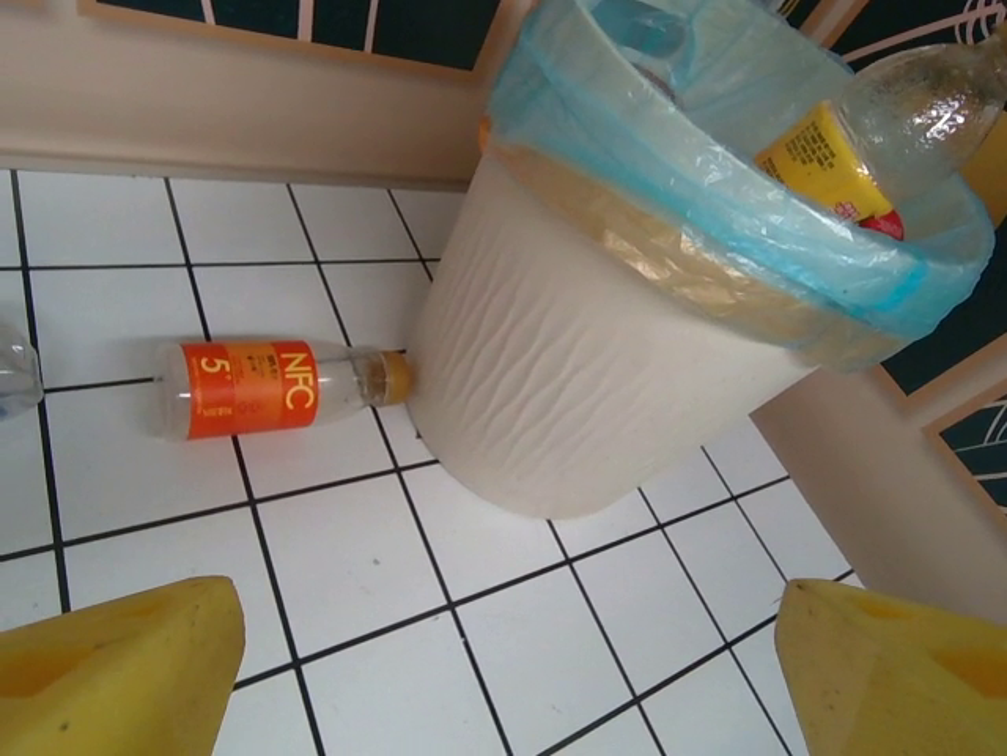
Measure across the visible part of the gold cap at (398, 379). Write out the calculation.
Actual size: about 3.5 cm
Endpoints: (396, 354), (400, 403)
Apparent size = sqrt((400 - 396)^2 + (403 - 354)^2) = 49 px
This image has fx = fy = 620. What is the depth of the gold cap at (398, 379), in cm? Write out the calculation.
Distance = focal length * actual size / apparent size = 620 * 3.5 / 49 = 44.3 cm
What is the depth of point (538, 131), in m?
0.270
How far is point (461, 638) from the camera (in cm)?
38.8
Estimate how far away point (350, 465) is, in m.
0.427
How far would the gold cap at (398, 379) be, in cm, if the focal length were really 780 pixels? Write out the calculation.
Distance = focal length * actual size / apparent size = 780 * 3.5 / 49 = 55.7 cm
